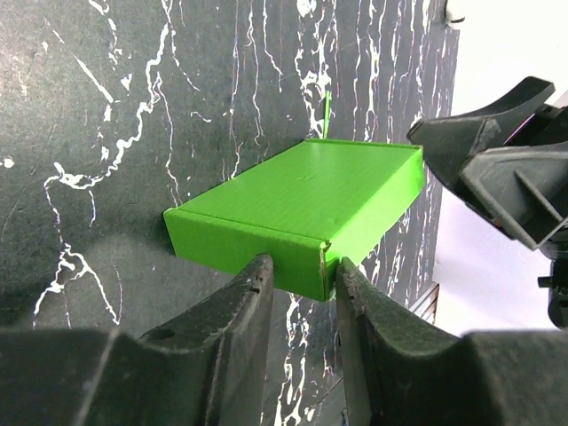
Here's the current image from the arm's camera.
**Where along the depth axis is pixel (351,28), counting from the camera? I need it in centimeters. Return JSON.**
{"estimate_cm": 30.7}

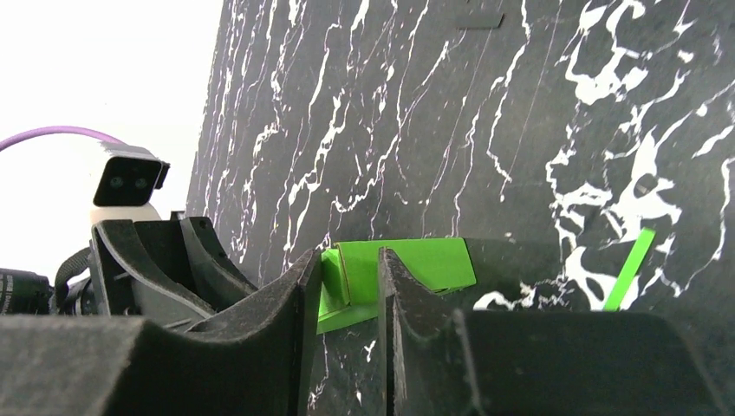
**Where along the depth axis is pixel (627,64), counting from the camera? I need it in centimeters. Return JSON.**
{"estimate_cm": 14.4}

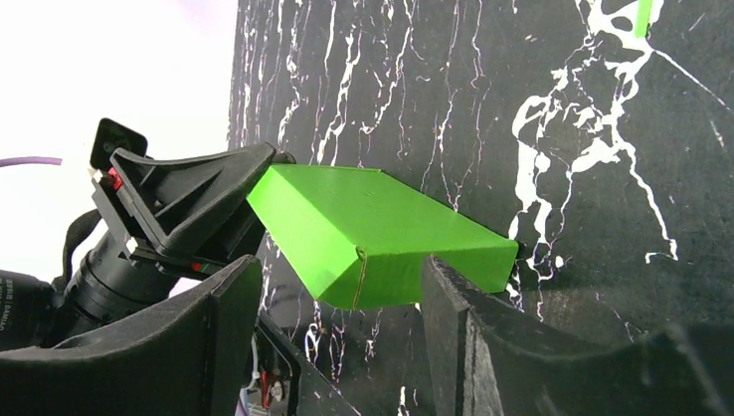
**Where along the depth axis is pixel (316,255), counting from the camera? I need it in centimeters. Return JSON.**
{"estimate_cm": 17.3}

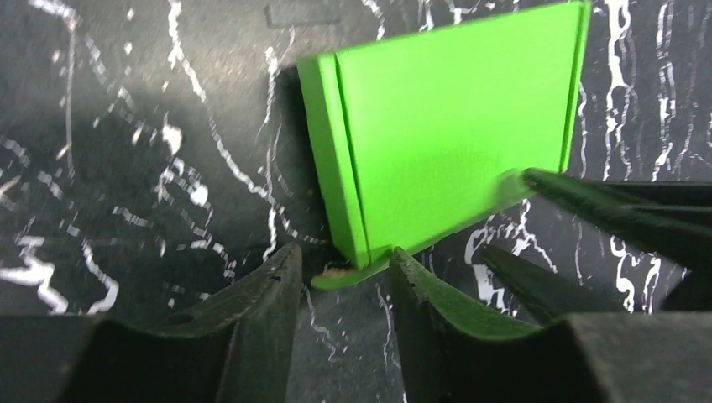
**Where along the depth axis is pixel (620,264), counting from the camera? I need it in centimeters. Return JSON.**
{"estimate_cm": 28.6}

